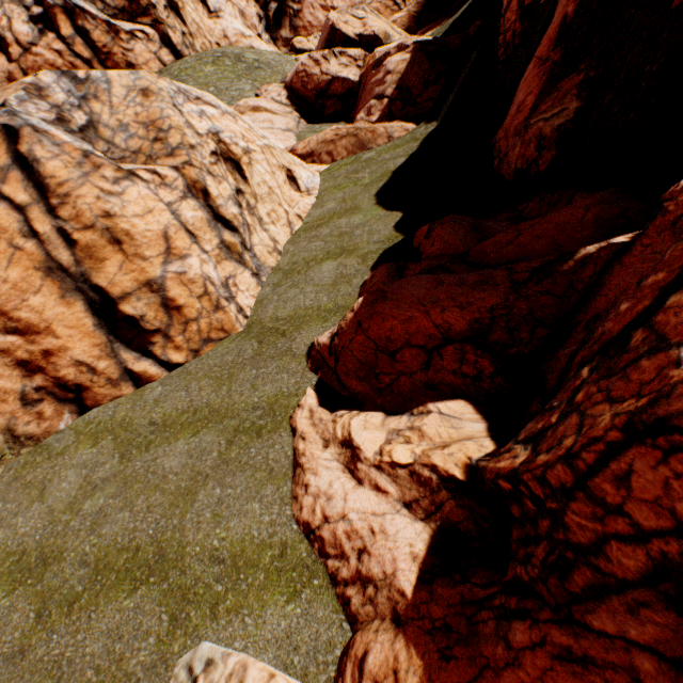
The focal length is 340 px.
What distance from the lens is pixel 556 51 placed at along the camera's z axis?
911 centimetres

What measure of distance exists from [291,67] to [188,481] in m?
49.9

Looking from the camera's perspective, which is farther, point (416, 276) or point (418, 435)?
point (416, 276)

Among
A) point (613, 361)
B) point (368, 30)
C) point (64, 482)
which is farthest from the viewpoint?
point (368, 30)

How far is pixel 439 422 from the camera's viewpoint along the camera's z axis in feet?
19.6

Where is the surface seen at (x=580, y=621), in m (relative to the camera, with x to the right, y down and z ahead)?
(2.03, 2.38, 2.90)

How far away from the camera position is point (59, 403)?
9375mm

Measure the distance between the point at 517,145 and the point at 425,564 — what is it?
1099 centimetres

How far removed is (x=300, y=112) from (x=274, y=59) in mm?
25096

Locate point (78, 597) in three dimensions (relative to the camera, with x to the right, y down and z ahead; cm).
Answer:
(-475, 461, 616)

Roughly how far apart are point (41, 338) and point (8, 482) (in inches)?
145

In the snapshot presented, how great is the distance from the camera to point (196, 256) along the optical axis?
10227 millimetres

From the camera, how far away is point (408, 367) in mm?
6918

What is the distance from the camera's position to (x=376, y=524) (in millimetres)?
5117

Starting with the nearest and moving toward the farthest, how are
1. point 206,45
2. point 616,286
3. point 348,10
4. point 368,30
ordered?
point 616,286 → point 368,30 → point 348,10 → point 206,45

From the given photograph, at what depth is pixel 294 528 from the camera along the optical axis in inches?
229

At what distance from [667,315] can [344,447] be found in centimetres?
480

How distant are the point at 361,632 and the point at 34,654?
18.7ft

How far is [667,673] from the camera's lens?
2.41 meters

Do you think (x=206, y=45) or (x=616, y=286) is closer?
(x=616, y=286)

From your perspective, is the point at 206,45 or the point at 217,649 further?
the point at 206,45

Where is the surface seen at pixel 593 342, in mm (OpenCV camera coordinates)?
(3129, 7, 4234)

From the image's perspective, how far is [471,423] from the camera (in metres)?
5.87
